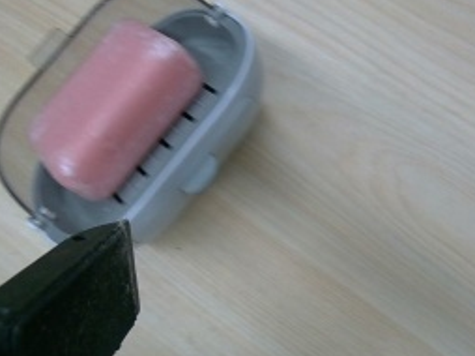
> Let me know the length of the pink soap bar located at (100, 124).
approx. 3.2 inches
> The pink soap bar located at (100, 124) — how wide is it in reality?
approx. 1.8 inches
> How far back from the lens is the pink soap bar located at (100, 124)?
approx. 6.9 inches
